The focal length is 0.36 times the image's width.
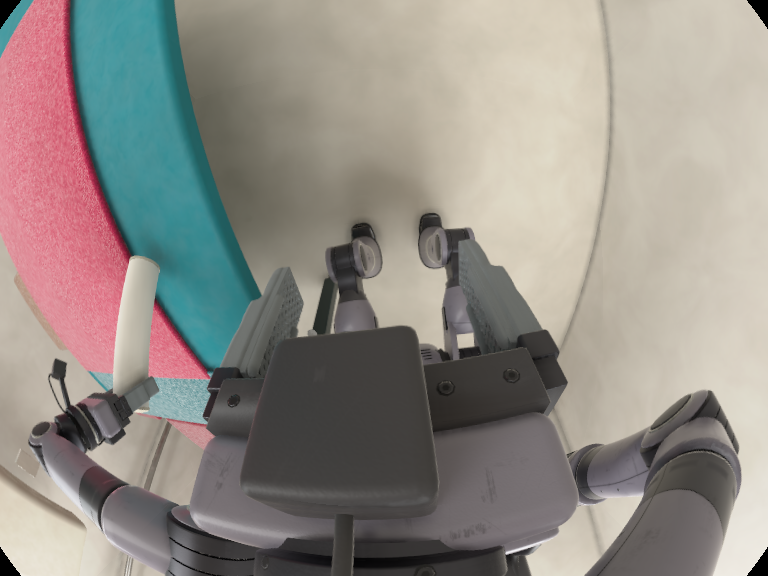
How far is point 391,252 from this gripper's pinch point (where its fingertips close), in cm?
111.8

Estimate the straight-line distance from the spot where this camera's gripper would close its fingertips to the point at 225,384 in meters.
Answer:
0.10

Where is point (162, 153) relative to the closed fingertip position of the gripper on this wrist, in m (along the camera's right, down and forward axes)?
(-0.358, -0.212, 0.160)

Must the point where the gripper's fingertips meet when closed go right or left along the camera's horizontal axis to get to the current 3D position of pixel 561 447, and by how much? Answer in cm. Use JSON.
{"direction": "right", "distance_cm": 4.5}

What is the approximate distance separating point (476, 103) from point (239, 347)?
3.757ft

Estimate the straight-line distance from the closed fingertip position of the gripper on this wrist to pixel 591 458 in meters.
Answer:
0.38

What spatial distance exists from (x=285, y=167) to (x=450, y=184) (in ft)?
2.23

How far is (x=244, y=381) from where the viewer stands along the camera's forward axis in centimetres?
7.6

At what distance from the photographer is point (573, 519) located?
1.09 m

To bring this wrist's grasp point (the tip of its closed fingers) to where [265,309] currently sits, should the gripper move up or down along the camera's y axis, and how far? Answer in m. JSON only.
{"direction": "down", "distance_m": 0.018}

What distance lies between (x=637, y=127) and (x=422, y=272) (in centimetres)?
125.4

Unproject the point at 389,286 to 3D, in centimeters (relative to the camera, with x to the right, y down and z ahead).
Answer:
(2.7, -0.7, 137.7)

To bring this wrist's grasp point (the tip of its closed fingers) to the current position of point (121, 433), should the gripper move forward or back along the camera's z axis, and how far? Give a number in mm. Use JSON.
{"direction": "forward", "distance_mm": 86}

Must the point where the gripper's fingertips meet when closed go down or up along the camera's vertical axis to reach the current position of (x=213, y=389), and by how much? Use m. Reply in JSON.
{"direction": "down", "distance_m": 0.046}

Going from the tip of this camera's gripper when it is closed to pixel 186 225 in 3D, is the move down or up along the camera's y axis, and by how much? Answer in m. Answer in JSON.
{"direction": "up", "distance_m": 0.102}

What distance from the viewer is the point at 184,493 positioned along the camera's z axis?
152.3cm

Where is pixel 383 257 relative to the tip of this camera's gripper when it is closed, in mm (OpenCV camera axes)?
(2, -132, 1121)

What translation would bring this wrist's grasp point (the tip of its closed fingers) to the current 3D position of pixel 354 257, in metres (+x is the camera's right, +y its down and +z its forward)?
(-0.076, -0.075, 0.601)

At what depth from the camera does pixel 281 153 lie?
976 millimetres

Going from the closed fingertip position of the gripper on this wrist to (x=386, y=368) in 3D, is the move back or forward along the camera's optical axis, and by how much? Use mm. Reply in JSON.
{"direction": "back", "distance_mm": 110}
